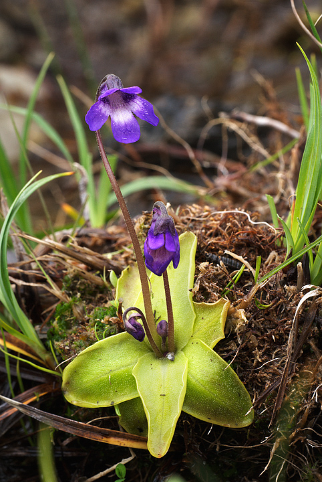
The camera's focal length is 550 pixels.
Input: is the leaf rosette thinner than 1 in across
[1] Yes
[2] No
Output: [2]
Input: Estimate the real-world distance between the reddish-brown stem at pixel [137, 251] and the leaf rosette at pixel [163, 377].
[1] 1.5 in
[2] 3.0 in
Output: [1]
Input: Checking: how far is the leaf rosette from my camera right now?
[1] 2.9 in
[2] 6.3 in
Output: [2]
